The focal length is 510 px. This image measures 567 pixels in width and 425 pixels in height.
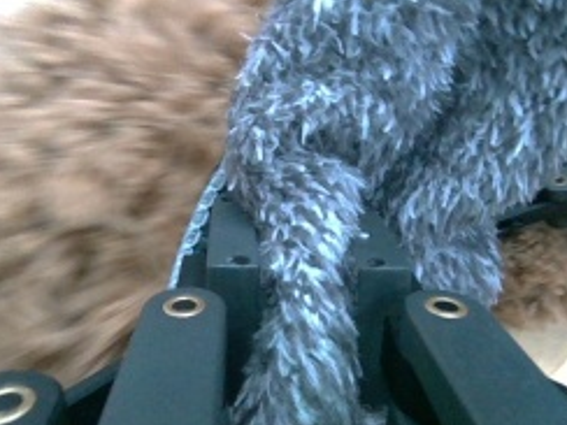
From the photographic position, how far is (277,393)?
7.5 centimetres

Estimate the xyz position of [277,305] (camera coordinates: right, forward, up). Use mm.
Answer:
(-1, 83, -15)

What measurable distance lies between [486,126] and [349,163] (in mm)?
29

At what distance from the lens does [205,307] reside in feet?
0.248

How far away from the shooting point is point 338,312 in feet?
0.267

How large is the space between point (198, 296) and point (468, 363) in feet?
0.131

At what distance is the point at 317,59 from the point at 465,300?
5.2cm

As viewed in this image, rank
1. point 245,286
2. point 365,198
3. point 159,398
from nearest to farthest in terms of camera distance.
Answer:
1. point 159,398
2. point 245,286
3. point 365,198

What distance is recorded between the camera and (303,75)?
0.099 metres

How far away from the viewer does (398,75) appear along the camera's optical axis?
0.100 m

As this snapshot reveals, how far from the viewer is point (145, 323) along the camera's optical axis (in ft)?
0.234

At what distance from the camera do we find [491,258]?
11.5 cm

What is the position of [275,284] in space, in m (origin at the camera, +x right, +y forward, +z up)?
(-0.001, 0.085, -0.012)

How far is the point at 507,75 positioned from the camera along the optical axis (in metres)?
0.104

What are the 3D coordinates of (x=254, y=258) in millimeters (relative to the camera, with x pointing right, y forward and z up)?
(-5, 85, -8)

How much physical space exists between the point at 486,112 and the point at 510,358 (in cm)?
5.7

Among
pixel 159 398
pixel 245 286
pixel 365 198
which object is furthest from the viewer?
pixel 365 198

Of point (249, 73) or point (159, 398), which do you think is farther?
point (249, 73)

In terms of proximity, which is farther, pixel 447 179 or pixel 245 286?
pixel 447 179

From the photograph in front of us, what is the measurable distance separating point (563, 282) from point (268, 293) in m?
0.195

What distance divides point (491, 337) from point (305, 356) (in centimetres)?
2.7

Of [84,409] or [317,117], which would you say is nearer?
[84,409]

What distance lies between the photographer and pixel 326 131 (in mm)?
98
